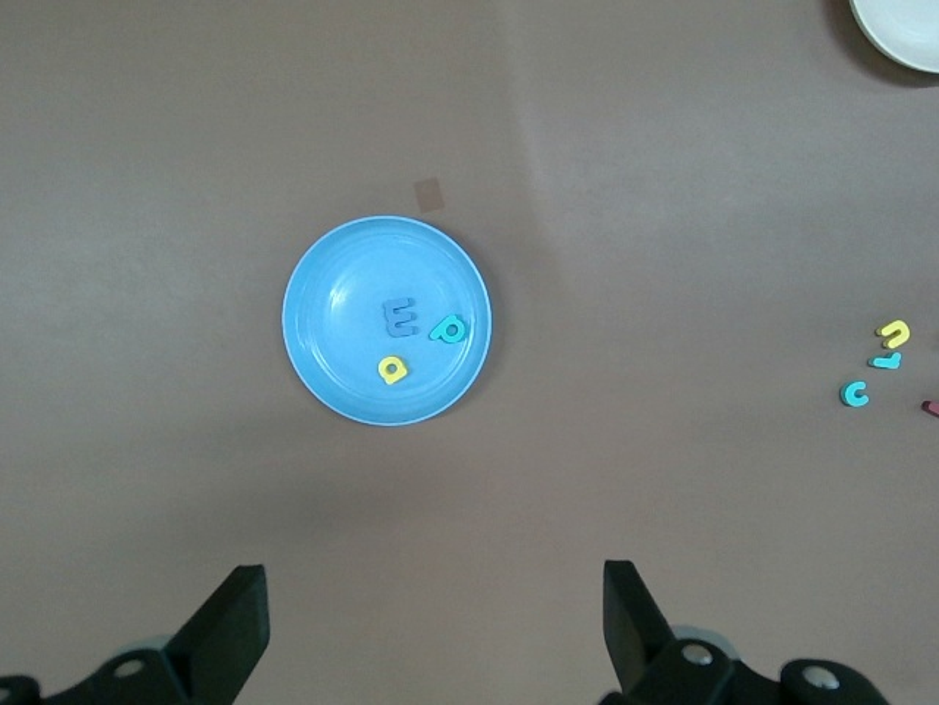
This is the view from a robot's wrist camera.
(1) Sideways distance, fingertips to the blue plate seen at [345, 294]? I need it in millimeters. A rough figure will do.
Solution: 116 left
(2) Relative to the claw's center line in the wrist camera, how far up or down is the blue plate seen at [345, 294]? I need it in millimeters. A rough figure will do.
Solution: 90 up
(3) How far must I push the gripper forward so the fingertips line up with the blue plate seen at [345, 294]? I need it in millimeters. A rough figure will do. Number only.
Solution: 399
